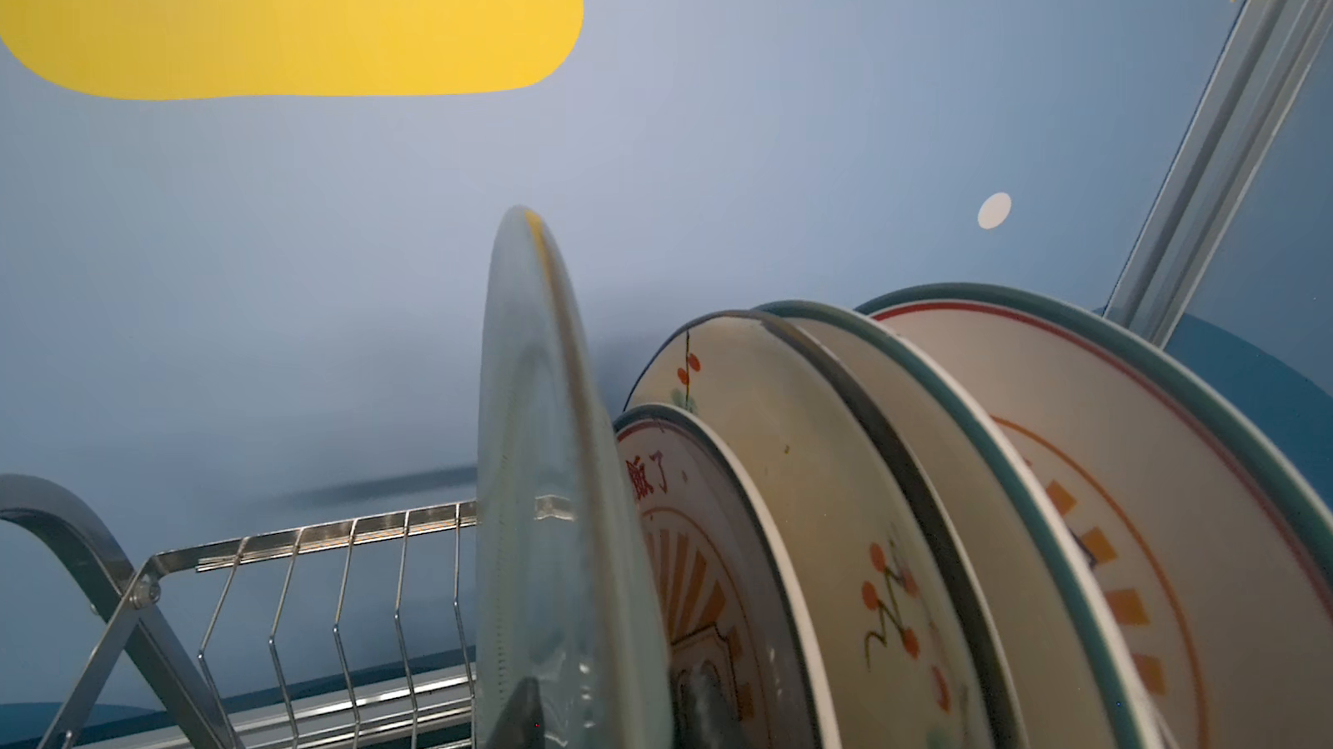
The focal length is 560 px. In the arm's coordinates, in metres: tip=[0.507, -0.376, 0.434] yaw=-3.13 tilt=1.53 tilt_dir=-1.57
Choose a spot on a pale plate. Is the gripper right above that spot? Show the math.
Pale plate: at (1255, 548)
Going straight down, the gripper lands at: (609, 681)
Error right in the picture ≈ 0.109 m
Error up in the picture ≈ 0.010 m
Picture right, in the arm's axes = (cos(yaw), sin(yaw)) = (cos(-3.13), sin(-3.13)) = (-1.000, -0.012)
Picture up, in the arm's axes = (-sin(yaw), cos(yaw)) = (0.012, -1.000)
Move = error right × picture right + error up × picture up = 0.109 × (-1.000, -0.012) + 0.010 × (0.012, -1.000) = (-0.109, -0.011) m
Goal = tip + move = (0.507, -0.376) + (-0.109, -0.011) = (0.398, -0.387) m
Distance to move = √((-0.109)² + (-0.011)²) = 0.110 m
Lined up (within 0.02 m)? 0.110 ≥ 0.02, so no
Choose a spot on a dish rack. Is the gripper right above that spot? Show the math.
Dish rack: at (22, 500)
Going straight down, the gripper lands at: (609, 681)
Error right in the picture ≈ -0.187 m
Error up in the picture ≈ 0.080 m
Picture right, in the arm's axes = (cos(yaw), sin(yaw)) = (cos(-3.13), sin(-3.13)) = (-1.000, -0.012)
Picture up, in the arm's axes = (-sin(yaw), cos(yaw)) = (0.012, -1.000)
Move = error right × picture right + error up × picture up = -0.187 × (-1.000, -0.012) + 0.080 × (0.012, -1.000) = (0.188, -0.078) m
Goal = tip + move = (0.507, -0.376) + (0.188, -0.078) = (0.695, -0.454) m
Distance to move = √(0.188² + (-0.078)²) = 0.204 m
Lined up (within 0.02 m)? 0.204 ≥ 0.02, so no
